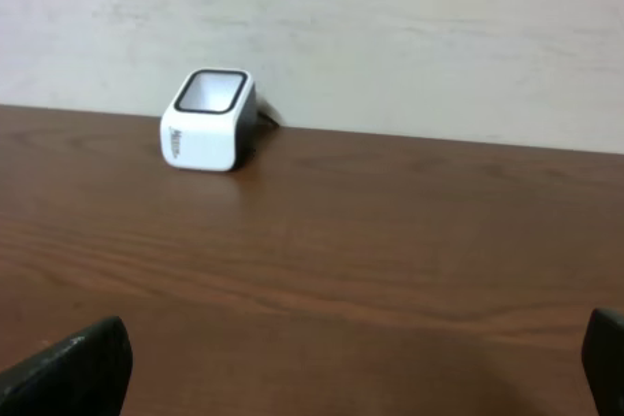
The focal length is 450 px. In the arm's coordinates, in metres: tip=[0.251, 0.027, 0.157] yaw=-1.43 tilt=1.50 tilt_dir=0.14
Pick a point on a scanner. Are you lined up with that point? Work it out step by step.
Scanner: at (210, 119)
Where the gripper would land if lowered straight down: below the picture
Error right in the picture ≈ -0.151 m
Error up in the picture ≈ 0.384 m
Picture right, in the arm's axes = (cos(yaw), sin(yaw)) = (cos(-1.43), sin(-1.43)) = (0.140, -0.990)
Picture up, in the arm's axes = (-sin(yaw), cos(yaw)) = (0.990, 0.140)
Move = error right × picture right + error up × picture up = -0.151 × (0.140, -0.990) + 0.384 × (0.990, 0.140) = (0.359, 0.203) m
Target = tip + move = (0.251, 0.027) + (0.359, 0.203) = (0.610, 0.230) m
Distance to move = √(0.359² + 0.203²) = 0.412 m
Lined up (within 0.02 m)? 0.412 ≥ 0.02, so no
